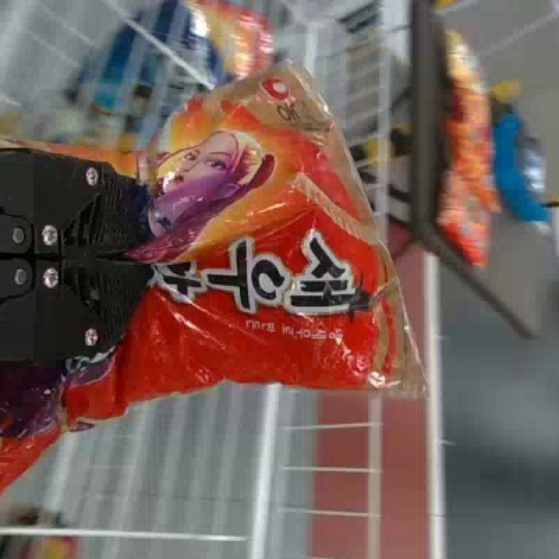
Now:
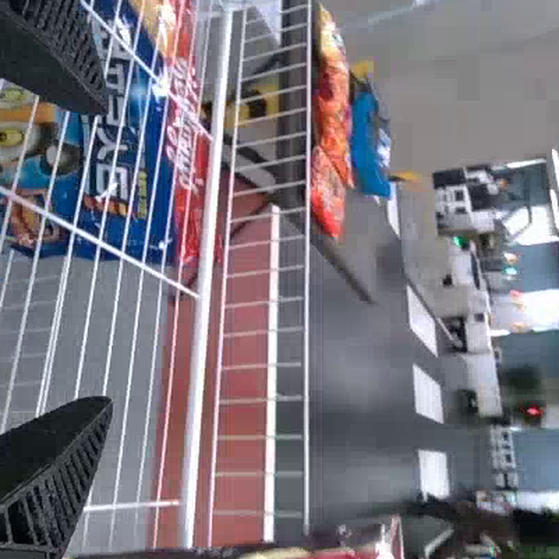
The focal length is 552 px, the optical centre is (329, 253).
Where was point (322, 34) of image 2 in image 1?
[450, 57]
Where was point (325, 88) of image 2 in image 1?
[456, 110]
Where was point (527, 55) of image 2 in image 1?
out of view
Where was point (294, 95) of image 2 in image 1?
[423, 121]
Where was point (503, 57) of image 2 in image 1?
out of view
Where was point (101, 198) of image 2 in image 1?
hidden
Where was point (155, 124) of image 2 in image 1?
hidden
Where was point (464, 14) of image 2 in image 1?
out of view
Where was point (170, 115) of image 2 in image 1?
hidden
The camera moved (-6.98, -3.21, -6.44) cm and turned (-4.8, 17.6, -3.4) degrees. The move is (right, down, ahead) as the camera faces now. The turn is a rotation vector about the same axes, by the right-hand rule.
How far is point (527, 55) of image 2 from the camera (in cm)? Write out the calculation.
Match in image 1: out of view, so can't triangulate
Depth ≈ 188.7 cm
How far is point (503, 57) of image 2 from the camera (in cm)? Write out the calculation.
Match in image 1: out of view, so can't triangulate
Depth ≈ 190.3 cm
